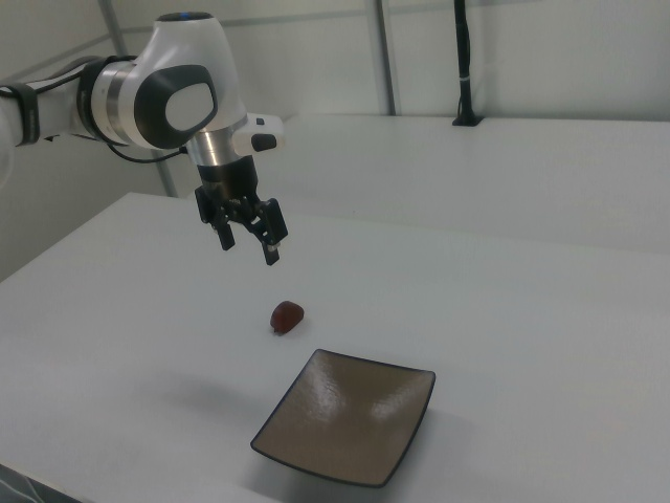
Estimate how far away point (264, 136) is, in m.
0.816
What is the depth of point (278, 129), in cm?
82.1
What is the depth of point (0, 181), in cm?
56.3
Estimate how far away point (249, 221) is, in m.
0.880
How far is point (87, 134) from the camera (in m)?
0.759
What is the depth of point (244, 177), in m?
0.846
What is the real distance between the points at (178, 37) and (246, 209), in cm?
24.4
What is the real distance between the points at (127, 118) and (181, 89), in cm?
6.8
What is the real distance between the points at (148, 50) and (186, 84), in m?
0.064
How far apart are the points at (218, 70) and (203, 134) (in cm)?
8.1
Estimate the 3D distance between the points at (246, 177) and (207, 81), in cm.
15.2
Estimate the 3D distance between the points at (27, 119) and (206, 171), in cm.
22.4
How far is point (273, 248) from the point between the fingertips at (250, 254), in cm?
6.3
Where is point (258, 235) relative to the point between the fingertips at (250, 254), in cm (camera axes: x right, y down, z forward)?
1.8, -2.7, -6.0
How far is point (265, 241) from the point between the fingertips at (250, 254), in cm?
7.1
